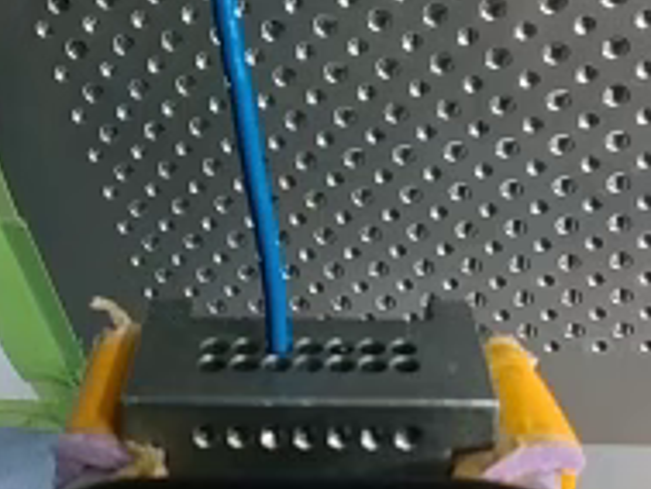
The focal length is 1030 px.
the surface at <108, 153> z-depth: 43 centimetres
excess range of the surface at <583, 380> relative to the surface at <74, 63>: 7 centimetres
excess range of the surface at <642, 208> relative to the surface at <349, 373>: 29 centimetres
